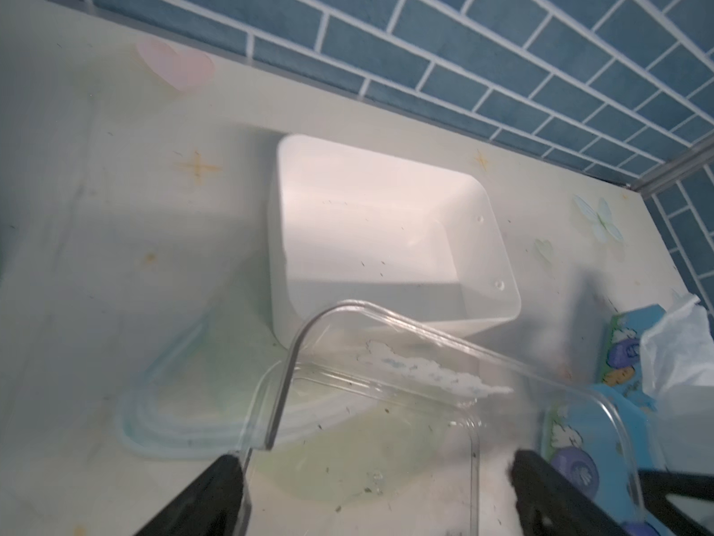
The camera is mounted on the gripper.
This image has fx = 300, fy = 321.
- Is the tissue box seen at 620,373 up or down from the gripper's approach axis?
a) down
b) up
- a
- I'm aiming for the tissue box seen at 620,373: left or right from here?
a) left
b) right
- b
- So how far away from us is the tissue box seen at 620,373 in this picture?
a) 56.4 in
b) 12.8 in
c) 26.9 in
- b
